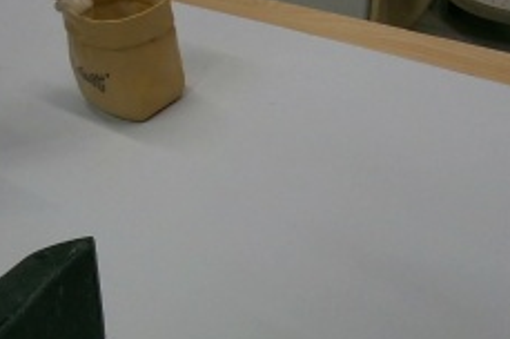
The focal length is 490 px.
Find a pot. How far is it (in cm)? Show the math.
Pixel: (125, 52)
Opposite edges: (72, 60), (177, 39)
Apparent span = sqrt((177 - 72)^2 + (60 - 39)^2) = 107 px
Physical span ≈ 7.5 cm
Distance from the camera = focal length * physical span / apparent span = 490 * 7.5 / 107 = 34.3 cm
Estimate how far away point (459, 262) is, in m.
0.257
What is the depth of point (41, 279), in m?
0.074
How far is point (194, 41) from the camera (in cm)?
44.7
